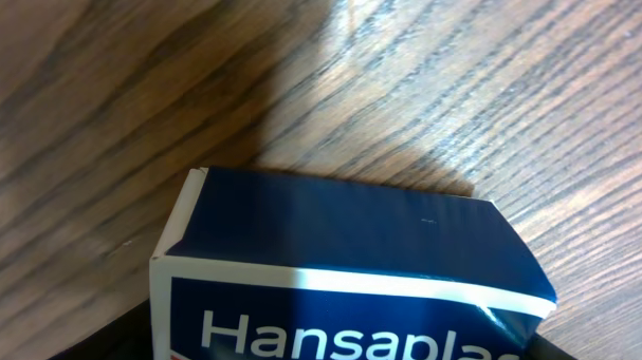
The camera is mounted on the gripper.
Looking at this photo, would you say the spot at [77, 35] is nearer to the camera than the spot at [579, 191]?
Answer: Yes.
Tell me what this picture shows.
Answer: A dark blue and white Hansaplast box sits on a brown wood-grain surface, partly cut off at the bottom of the frame.
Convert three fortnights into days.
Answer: Three fortnights equal 42 days.
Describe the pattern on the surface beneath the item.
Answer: Dark, streaky wood grain
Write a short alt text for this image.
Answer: Hansaplast box on wood-grain surface
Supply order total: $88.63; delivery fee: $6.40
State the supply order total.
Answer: The supply order total is $88.63.
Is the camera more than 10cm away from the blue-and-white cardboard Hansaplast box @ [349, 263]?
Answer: No.
